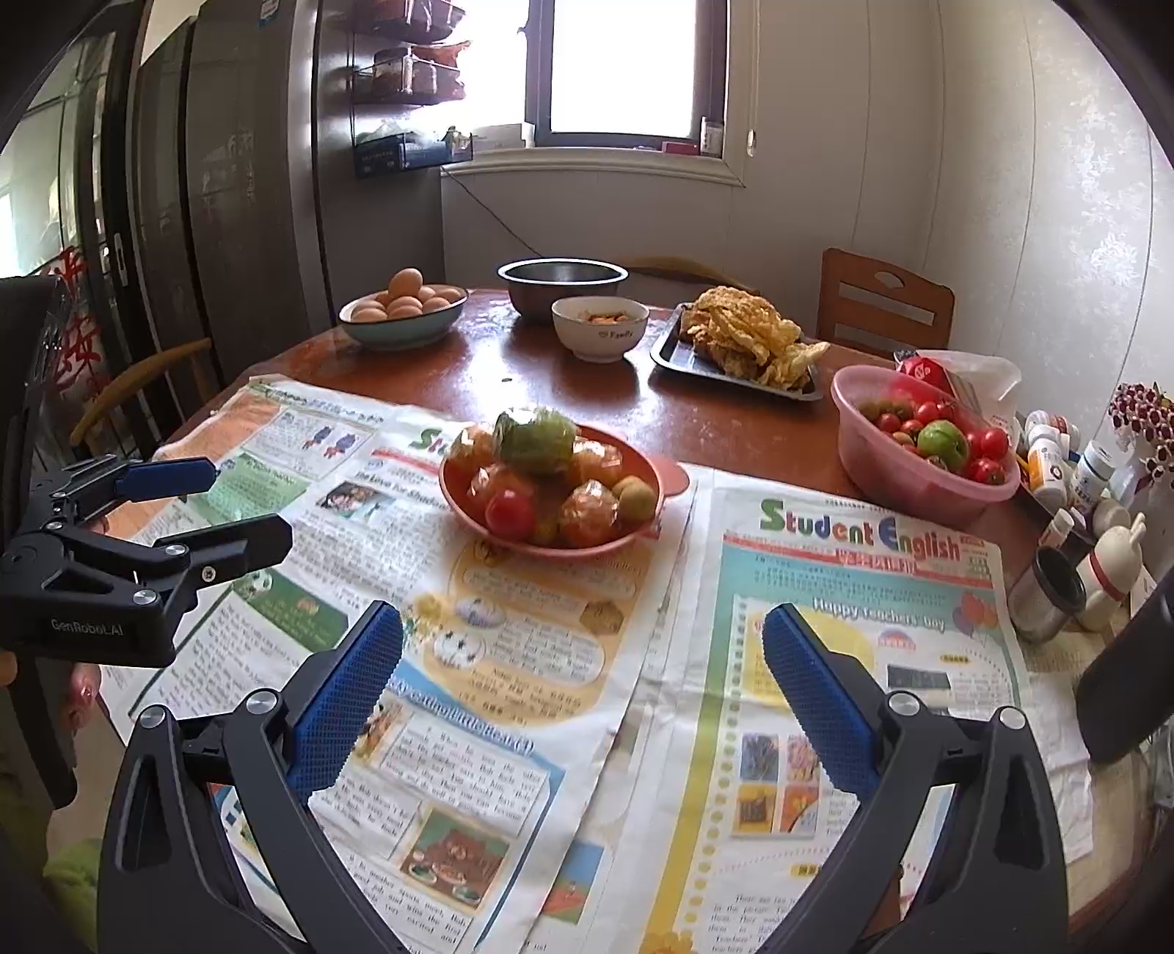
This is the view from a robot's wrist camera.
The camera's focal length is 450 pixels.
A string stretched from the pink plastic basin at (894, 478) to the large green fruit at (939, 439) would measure 0.052 metres.
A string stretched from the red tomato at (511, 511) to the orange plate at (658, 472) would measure 0.112 metres.
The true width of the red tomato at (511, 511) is 0.028 metres.
